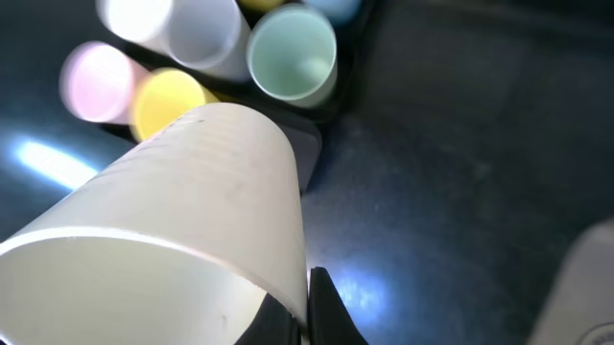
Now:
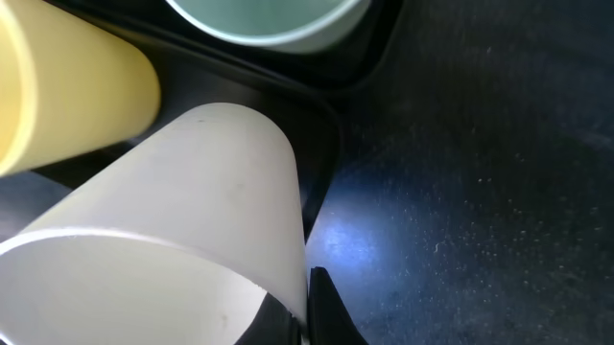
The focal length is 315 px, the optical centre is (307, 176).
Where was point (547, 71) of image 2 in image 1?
[419, 115]
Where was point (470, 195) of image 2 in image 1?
[392, 176]
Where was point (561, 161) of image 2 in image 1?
[433, 157]
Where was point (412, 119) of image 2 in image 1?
[360, 138]
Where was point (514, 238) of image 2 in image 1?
[417, 198]
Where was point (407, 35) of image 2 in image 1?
[356, 101]
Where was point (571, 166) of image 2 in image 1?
[438, 159]
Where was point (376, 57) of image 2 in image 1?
[342, 111]
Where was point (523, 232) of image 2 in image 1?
[421, 195]
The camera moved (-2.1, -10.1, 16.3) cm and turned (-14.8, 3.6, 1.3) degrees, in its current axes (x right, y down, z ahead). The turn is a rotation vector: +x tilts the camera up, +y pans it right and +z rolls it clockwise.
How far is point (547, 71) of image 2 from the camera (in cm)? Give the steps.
Match in image 1: (419, 115)
Lens distortion: small
Corrected for the turn = (419, 115) rotated by (14.8, -3.6, -1.3) degrees = (404, 24)
Shift in x = 404 - 547 = -143 px
Pixels from centre = 404 - 307 = 97 px
Depth = (focal length · move right - pixels from centre · move ahead) / shift = (315 · (-2.1) - 97 · 16.3) / (-143) = (-661.5 - 1581.1) / (-143) = -2242.6 / (-143) = 15.7 cm
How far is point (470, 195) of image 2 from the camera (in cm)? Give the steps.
Match in image 1: (392, 176)
Lens distortion: small
Corrected for the turn = (392, 176) rotated by (14.8, -3.6, -1.3) degrees = (373, 92)
Shift in y = 92 - 195 = -103 px
Pixels from centre = 92 - 176 = -84 px
Depth = (focal length · move down - pixels from centre · move ahead) / shift = (315 · (-10.1) - (-84) · 16.3) / (-103) = (-3181.5 - (-1369.2)) / (-103) = -1812.3 / (-103) = 17.6 cm
